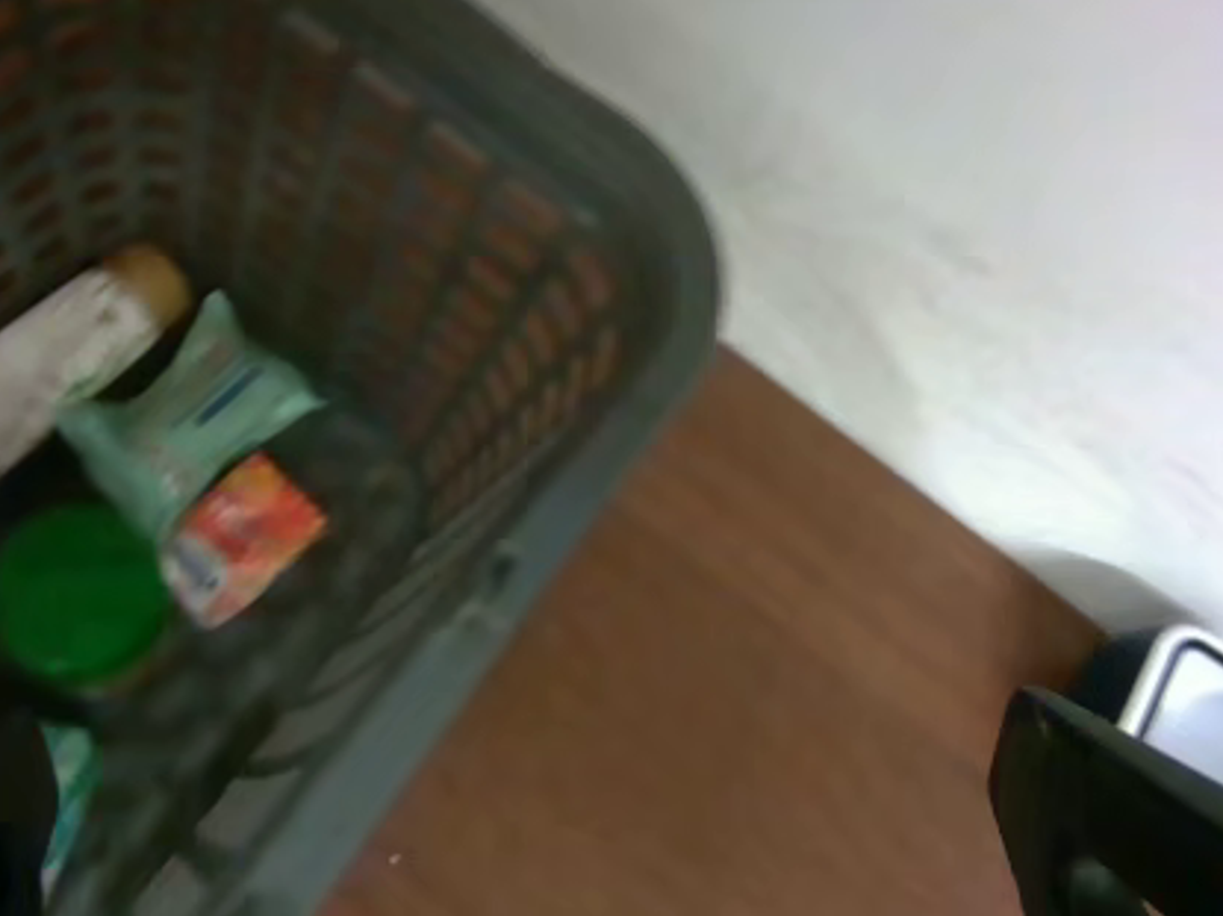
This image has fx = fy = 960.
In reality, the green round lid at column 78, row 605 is 7.0 cm wide.
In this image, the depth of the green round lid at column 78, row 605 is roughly 37.1 cm.
